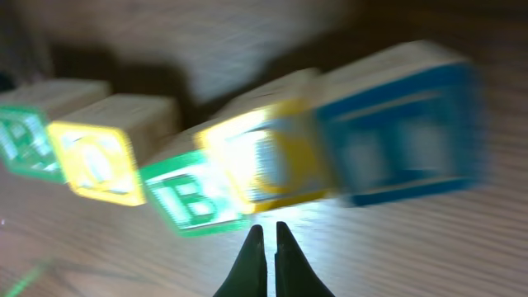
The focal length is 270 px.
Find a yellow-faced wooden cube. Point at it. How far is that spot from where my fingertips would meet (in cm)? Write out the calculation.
Where the fingertips would meet: pixel (260, 245), depth ~ 9.5 cm
Yellow-faced wooden cube: pixel (110, 135), depth ~ 7.9 cm
Ahead = object depth - fingertip depth = 7.9 - 9.5 = -1.6 cm
Right of the fingertips ~ -4.5 cm
Down from the fingertips ~ -3.8 cm
Straight-line distance = sqrt(ahead**2 + right**2 + down**2) = sqrt((-1.6)**2 + (-4.5)**2 + (-3.8)**2) = 6.1 cm
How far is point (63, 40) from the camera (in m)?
0.106
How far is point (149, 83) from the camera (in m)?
0.105
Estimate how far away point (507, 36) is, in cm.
6.9
